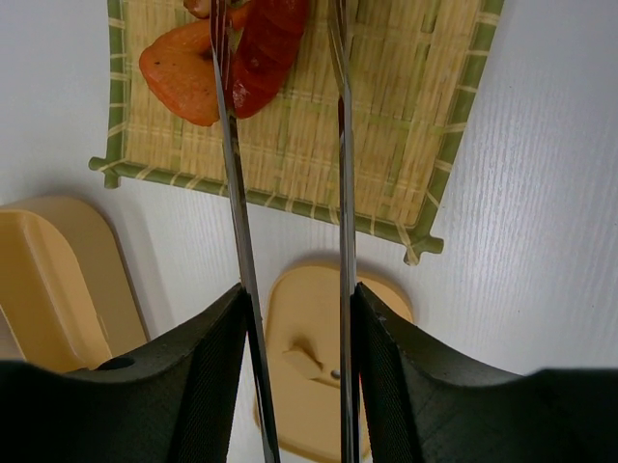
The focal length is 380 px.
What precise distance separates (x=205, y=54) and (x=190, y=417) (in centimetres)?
18.9

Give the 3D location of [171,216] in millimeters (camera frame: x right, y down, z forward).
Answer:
(-100, -13, 275)

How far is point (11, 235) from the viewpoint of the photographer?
30.5 cm

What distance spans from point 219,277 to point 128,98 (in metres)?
0.135

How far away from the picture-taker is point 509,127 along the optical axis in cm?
19.3

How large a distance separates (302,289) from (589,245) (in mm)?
171

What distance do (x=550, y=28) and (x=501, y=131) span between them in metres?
0.049

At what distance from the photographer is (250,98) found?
19.8 cm

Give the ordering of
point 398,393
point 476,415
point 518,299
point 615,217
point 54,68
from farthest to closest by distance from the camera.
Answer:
point 54,68
point 518,299
point 615,217
point 398,393
point 476,415

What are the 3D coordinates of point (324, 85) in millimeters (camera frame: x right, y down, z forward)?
(9, -82, 207)

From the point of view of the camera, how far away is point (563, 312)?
224 millimetres

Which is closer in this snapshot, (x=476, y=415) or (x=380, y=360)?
(x=476, y=415)

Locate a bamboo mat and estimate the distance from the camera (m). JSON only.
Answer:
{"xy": [406, 125], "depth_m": 0.201}

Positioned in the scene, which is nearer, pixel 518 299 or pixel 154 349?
pixel 154 349

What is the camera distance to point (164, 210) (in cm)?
27.4

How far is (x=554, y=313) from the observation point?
0.740 feet

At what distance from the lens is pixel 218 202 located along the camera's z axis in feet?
0.849

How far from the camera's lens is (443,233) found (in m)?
0.225
